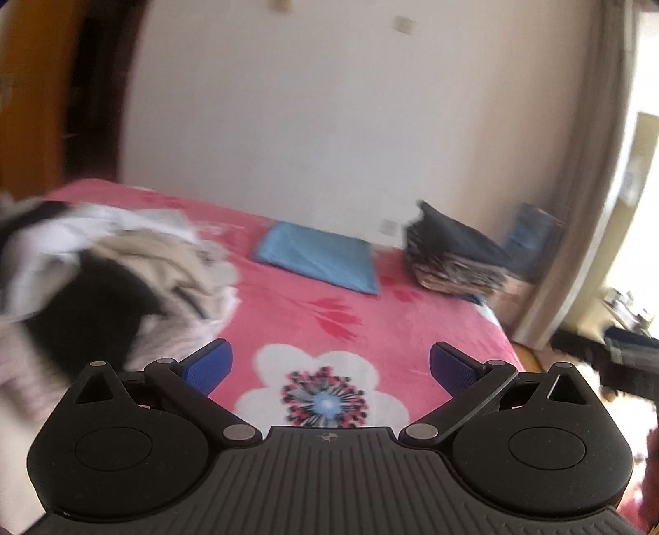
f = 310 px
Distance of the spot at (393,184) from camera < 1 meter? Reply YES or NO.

NO.

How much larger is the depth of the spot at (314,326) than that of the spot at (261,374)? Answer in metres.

0.13 meters.

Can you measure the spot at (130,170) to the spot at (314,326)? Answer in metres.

1.66 meters.

